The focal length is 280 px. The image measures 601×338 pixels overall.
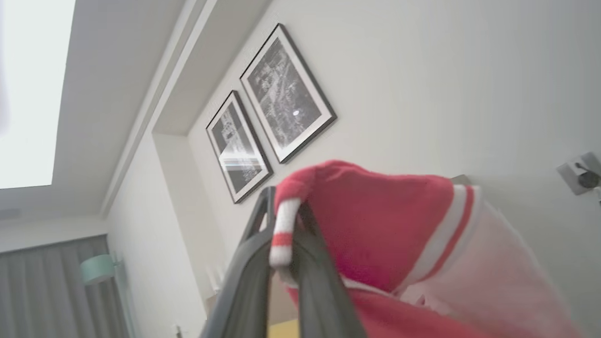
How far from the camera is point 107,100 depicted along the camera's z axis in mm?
1878

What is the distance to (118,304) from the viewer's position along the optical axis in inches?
109.42

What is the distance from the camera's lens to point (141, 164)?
2148mm

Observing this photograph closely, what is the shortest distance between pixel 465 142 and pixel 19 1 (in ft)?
6.780

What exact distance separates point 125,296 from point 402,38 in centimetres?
329.6

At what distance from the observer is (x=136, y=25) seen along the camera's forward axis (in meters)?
1.545

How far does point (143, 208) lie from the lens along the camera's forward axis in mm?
2183

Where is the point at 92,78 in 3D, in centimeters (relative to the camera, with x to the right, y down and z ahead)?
(-134.1, -58.8, 168.3)

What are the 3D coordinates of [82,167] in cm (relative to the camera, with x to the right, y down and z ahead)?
(-194.4, -1.7, 231.4)

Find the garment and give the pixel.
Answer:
(371, 223)

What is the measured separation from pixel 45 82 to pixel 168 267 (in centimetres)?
144.6

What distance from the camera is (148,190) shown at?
6.810ft

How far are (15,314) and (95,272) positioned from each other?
0.804 m

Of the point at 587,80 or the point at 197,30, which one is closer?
the point at 587,80

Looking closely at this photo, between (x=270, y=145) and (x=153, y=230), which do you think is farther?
(x=153, y=230)

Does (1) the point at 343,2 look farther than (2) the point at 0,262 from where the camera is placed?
No

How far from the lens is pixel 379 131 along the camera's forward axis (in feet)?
3.766

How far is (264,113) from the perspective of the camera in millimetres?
1529
